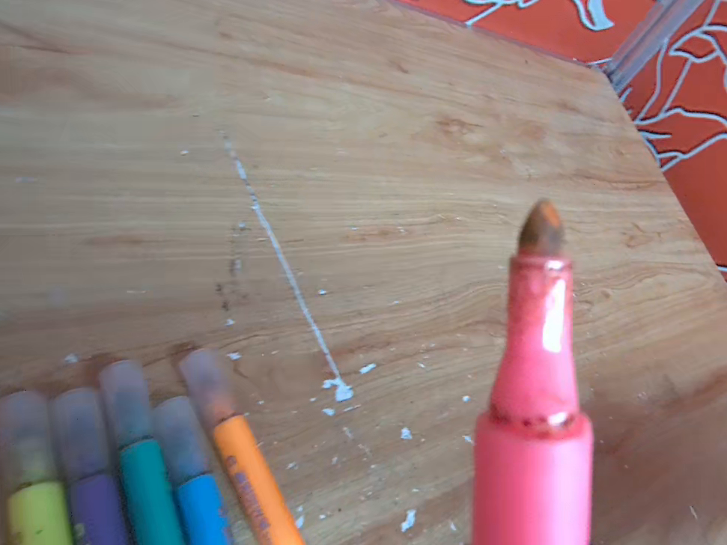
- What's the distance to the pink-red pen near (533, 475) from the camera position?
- 5.6 centimeters.
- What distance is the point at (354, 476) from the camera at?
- 28.0 centimeters.
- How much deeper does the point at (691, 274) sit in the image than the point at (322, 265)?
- 18.4 centimeters.
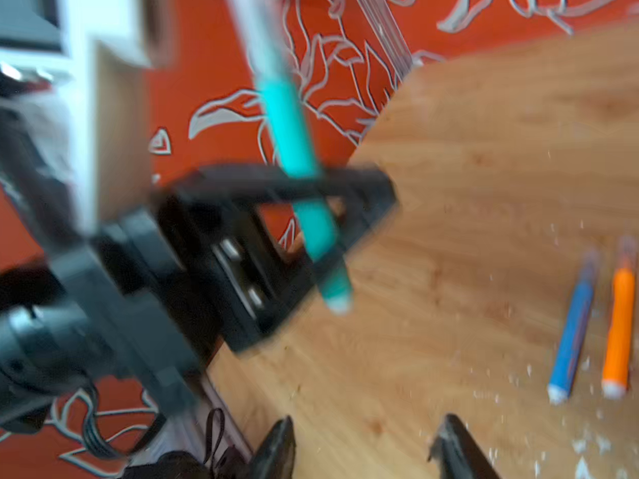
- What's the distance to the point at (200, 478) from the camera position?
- 32.4 centimeters.
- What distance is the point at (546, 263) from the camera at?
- 32.1 centimeters.
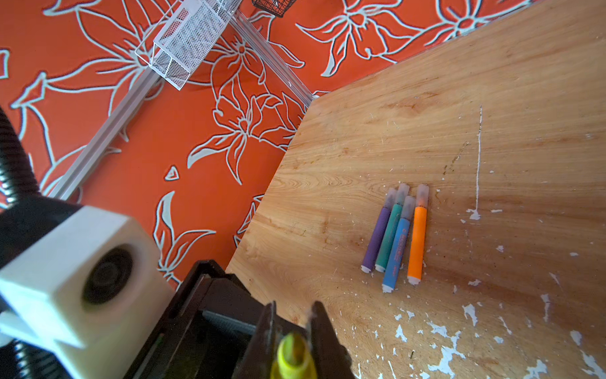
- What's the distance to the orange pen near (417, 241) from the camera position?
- 30.6 centimeters.
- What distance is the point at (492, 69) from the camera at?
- 36.8 centimeters.
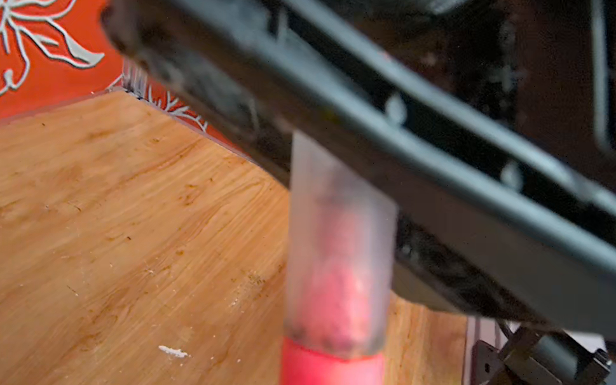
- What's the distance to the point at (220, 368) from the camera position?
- 42.6 centimeters.
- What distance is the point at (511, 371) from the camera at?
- 44.3 centimeters.
